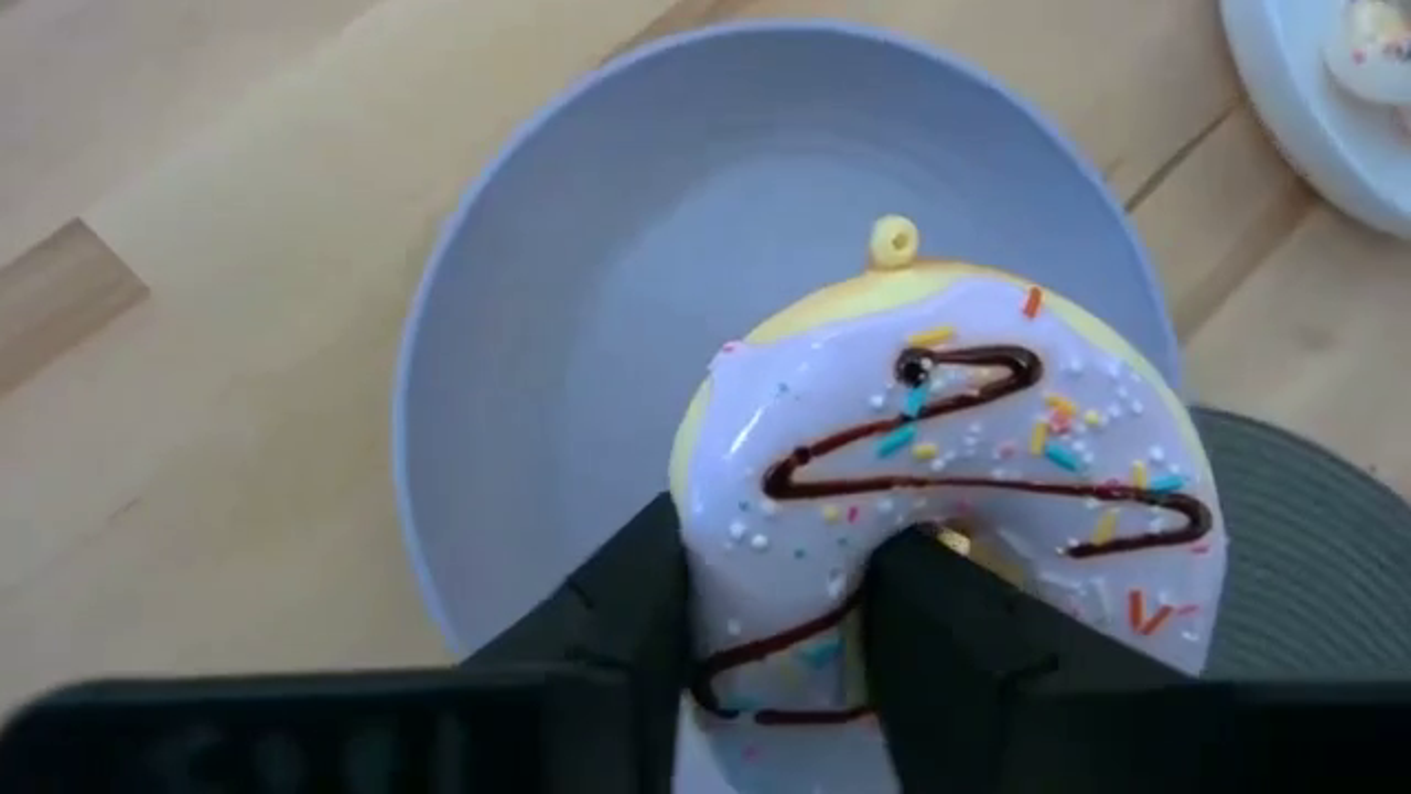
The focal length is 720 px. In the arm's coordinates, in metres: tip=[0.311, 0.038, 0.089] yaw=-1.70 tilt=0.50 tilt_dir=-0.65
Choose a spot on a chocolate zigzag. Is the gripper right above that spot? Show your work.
Chocolate zigzag: at (971, 481)
Going straight down, the gripper lands at: (656, 500)
Gap right in the image: about 0.013 m
Gap up in the image: about 0.008 m
Image right, in the arm's axes = (cos(yaw), sin(yaw)) = (cos(-1.70), sin(-1.70)) = (-0.129, -0.992)
Image up, in the arm's axes = (-sin(yaw), cos(yaw)) = (0.992, -0.129)
Move = gap right * image right + gap up * image up = 0.013 * (-0.129, -0.992) + 0.008 * (0.992, -0.129) = (0.006, -0.014) m
Target = tip + move = (0.311, 0.038) + (0.006, -0.014) = (0.317, 0.024) m
Length of the move = sqrt(0.006^2 + (-0.014)^2) = 0.015 m
Lined up (within 0.02 m)? 0.015 < 0.02, so yes
